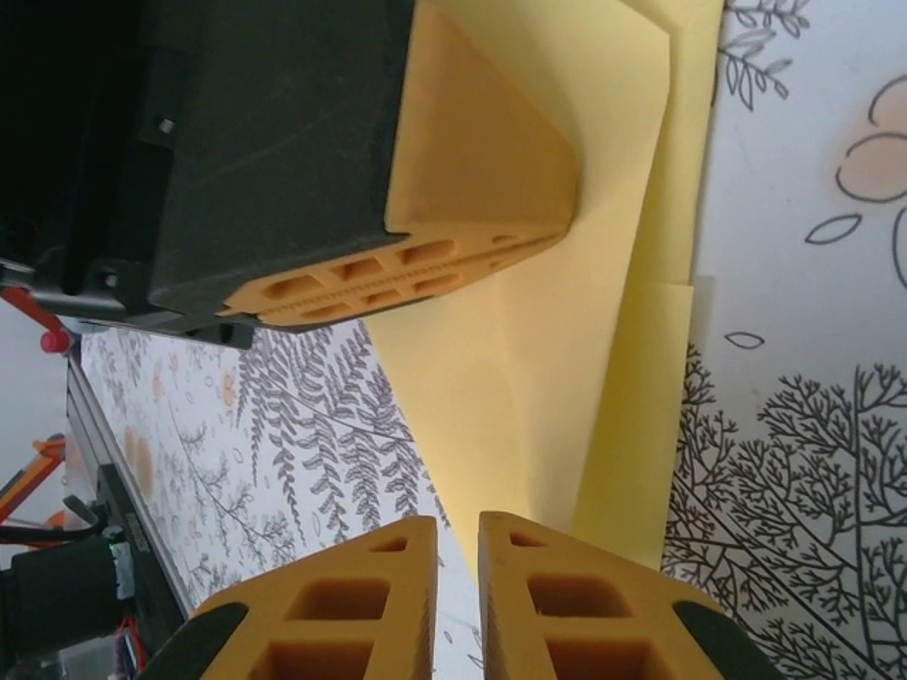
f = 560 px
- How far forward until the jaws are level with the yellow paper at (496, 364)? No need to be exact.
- approx. 3 cm
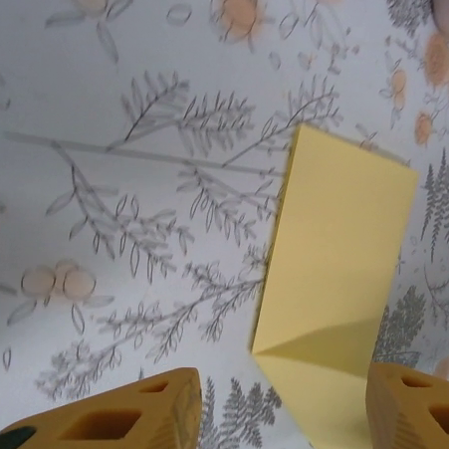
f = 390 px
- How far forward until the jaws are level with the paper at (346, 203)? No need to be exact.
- approx. 11 cm
